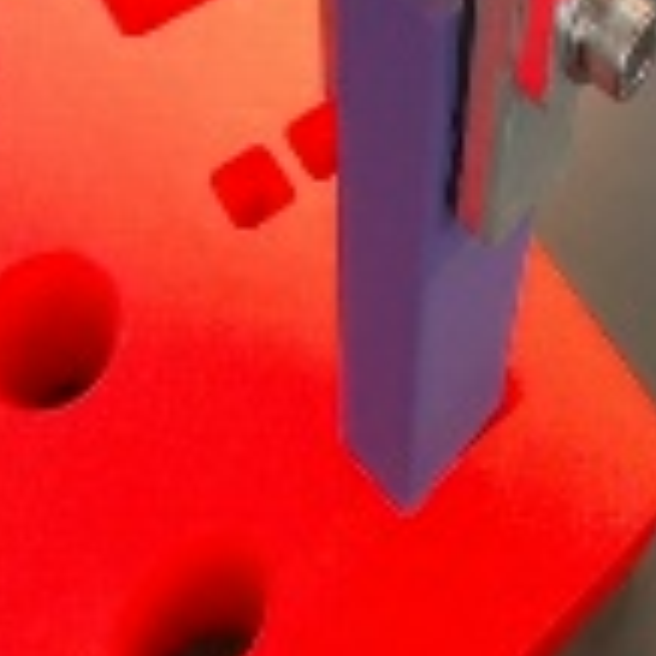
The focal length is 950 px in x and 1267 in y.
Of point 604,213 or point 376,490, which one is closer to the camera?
point 376,490

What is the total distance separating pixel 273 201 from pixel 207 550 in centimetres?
8.4

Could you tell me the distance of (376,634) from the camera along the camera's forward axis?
0.701 ft

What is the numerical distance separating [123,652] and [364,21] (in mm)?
137

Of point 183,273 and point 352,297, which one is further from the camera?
point 183,273

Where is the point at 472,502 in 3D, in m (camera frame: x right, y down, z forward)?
(0.035, 0.032, 0.229)

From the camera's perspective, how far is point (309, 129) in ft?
0.920

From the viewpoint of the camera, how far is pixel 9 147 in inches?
10.32

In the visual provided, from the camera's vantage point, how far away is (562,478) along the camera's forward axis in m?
0.233

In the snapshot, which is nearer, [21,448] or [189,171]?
[21,448]

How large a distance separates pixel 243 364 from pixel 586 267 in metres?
0.140

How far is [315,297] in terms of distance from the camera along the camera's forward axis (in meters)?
0.250

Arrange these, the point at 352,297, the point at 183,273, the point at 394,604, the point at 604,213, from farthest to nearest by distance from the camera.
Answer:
the point at 604,213 → the point at 183,273 → the point at 394,604 → the point at 352,297

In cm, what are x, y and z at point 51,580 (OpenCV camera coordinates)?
(-6.1, 4.2, 21.3)

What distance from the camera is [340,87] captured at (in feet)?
0.444

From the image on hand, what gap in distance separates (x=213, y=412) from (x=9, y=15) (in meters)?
0.118

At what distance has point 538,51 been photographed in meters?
0.107

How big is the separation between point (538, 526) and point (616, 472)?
0.025 m

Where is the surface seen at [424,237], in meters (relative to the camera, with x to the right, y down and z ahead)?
(0.014, -0.010, 0.138)

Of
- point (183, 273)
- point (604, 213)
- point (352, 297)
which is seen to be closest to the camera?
point (352, 297)

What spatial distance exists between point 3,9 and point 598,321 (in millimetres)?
203

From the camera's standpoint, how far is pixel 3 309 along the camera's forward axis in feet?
0.819

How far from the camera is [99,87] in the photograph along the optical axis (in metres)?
0.274
